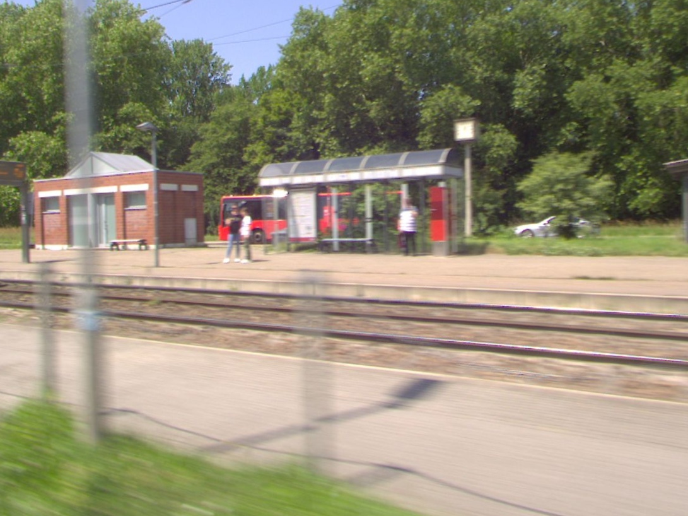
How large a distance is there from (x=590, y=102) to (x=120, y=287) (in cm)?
3769

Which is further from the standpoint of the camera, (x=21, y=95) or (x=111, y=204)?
(x=21, y=95)

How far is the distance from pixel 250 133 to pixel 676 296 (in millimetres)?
49964

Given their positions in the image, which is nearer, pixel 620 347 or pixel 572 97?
pixel 620 347

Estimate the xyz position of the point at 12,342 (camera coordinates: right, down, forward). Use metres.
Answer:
(-3.44, 0.83, 6.44)

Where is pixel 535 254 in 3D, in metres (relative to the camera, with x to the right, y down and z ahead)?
(5.58, -0.11, 18.11)

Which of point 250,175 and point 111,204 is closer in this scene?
point 111,204

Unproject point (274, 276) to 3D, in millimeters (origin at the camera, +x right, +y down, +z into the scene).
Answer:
(-1544, 384, 13779)

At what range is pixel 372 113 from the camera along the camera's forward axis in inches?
1823

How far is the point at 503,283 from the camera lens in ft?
37.8

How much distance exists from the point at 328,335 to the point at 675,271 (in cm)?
895

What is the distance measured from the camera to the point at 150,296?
1158 centimetres

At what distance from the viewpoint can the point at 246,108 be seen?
176 ft

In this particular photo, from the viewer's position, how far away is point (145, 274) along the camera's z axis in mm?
14731

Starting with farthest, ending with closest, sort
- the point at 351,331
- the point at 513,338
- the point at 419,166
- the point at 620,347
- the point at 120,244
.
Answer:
the point at 120,244 → the point at 419,166 → the point at 351,331 → the point at 513,338 → the point at 620,347

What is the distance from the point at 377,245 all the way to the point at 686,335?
13.1 meters

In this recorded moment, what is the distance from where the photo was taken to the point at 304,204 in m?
21.8

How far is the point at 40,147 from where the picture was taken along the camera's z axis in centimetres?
5668

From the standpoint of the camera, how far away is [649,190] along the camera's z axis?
4224 centimetres

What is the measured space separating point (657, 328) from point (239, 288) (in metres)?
8.08

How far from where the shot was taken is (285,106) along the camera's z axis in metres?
52.8

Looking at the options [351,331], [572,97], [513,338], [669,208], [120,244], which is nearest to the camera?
[513,338]

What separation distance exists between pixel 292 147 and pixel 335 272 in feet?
124
